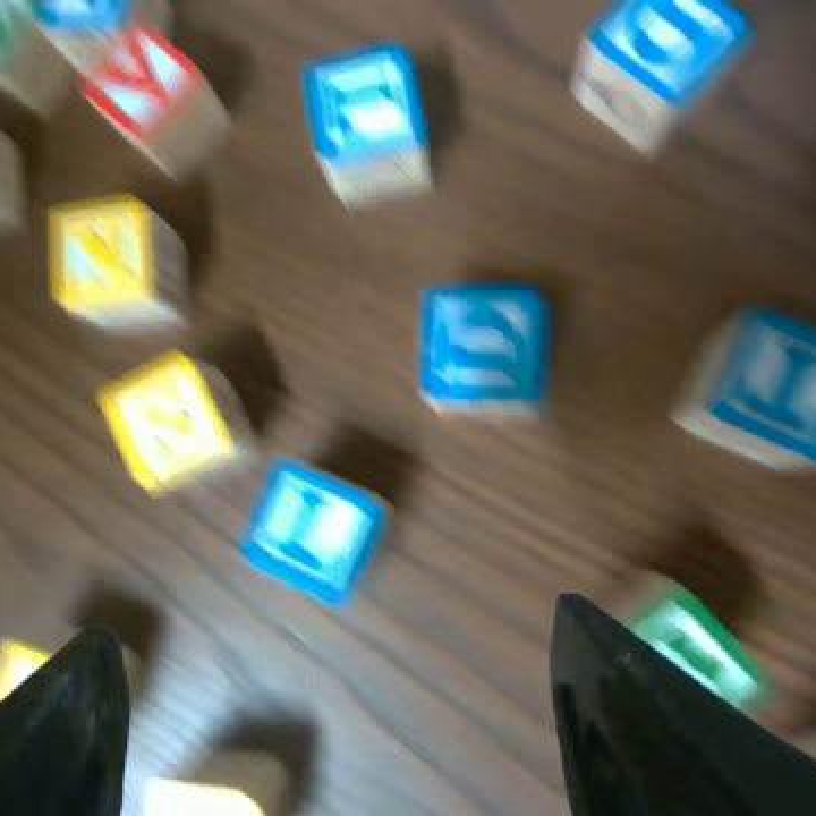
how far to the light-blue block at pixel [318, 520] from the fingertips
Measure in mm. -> 103mm
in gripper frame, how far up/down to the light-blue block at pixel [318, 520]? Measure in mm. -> 40mm down
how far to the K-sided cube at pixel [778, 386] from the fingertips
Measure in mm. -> 148mm
